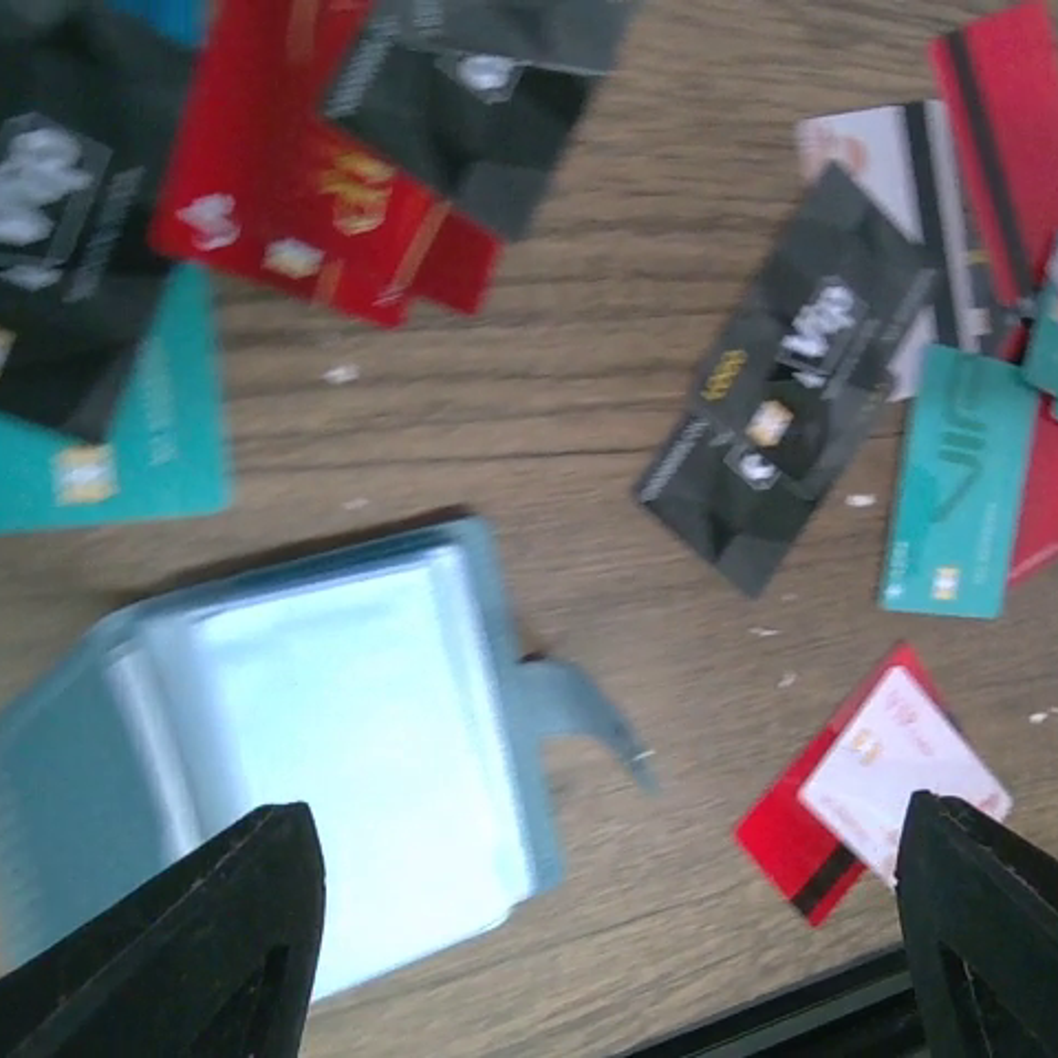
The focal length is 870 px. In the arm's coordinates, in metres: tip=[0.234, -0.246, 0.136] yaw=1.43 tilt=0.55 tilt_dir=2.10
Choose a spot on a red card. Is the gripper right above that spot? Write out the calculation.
Red card: at (1001, 82)
Where the gripper would land: (395, 644)
Gap right in the picture ≈ 0.201 m
Gap up in the picture ≈ 0.159 m
Picture right, in the arm's axes = (cos(yaw), sin(yaw)) = (cos(1.43), sin(1.43)) = (0.140, 0.990)
Picture up, in the arm's axes = (-sin(yaw), cos(yaw)) = (-0.990, 0.140)
Move = gap right * picture right + gap up * picture up = 0.201 * (0.140, 0.990) + 0.159 * (-0.990, 0.140) = (-0.129, 0.221) m
New position = tip + move = (0.234, -0.246) + (-0.129, 0.221) = (0.105, -0.025) m
Distance to move = sqrt((-0.129)^2 + 0.221^2) = 0.256 m
Lined up (within 0.02 m)? 0.256 >= 0.02, so no
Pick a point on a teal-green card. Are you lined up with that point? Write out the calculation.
Teal-green card: at (966, 450)
Where the gripper would land: (395, 644)
Gap right in the picture ≈ 0.191 m
Gap up in the picture ≈ 0.041 m
Picture right, in the arm's axes = (cos(yaw), sin(yaw)) = (cos(1.43), sin(1.43)) = (0.140, 0.990)
Picture up, in the arm's axes = (-sin(yaw), cos(yaw)) = (-0.990, 0.140)
Move = gap right * picture right + gap up * picture up = 0.191 * (0.140, 0.990) + 0.041 * (-0.990, 0.140) = (-0.014, 0.195) m
New position = tip + move = (0.234, -0.246) + (-0.014, 0.195) = (0.220, -0.051) m
Distance to move = sqrt((-0.014)^2 + 0.195^2) = 0.196 m
Lined up (within 0.02 m)? 0.196 >= 0.02, so no
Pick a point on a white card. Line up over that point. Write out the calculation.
White card: at (898, 748)
Where the gripper would land: (395, 644)
Gap right in the picture ≈ 0.168 m
Gap up in the picture ≈ -0.057 m
Picture right, in the arm's axes = (cos(yaw), sin(yaw)) = (cos(1.43), sin(1.43)) = (0.140, 0.990)
Picture up, in the arm's axes = (-sin(yaw), cos(yaw)) = (-0.990, 0.140)
Move = gap right * picture right + gap up * picture up = 0.168 * (0.140, 0.990) + (-0.057) * (-0.990, 0.140) = (0.080, 0.158) m
New position = tip + move = (0.234, -0.246) + (0.080, 0.158) = (0.314, -0.088) m
Distance to move = sqrt(0.080^2 + 0.158^2) = 0.177 m
Lined up already (within 0.02 m)? 0.177 >= 0.02, so no
